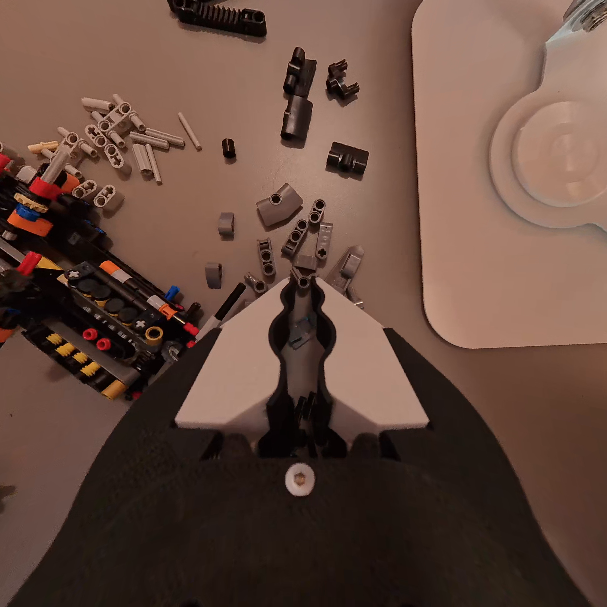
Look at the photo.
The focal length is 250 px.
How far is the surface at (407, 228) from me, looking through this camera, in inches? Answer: Around 6.4 in.
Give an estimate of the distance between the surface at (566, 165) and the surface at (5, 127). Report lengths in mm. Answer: Around 342 mm.
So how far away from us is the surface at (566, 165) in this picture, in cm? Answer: Around 15.0 cm.
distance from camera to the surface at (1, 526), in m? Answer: Around 0.155 m.
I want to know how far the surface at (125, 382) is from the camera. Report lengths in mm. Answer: Around 129 mm.
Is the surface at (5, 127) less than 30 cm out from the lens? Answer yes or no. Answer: Yes.
